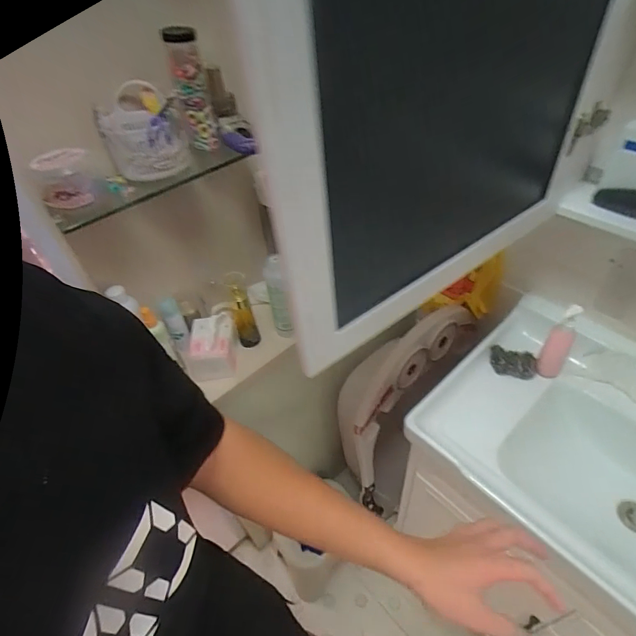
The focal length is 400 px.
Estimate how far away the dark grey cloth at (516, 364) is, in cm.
89.6
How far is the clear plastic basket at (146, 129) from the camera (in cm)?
64.2
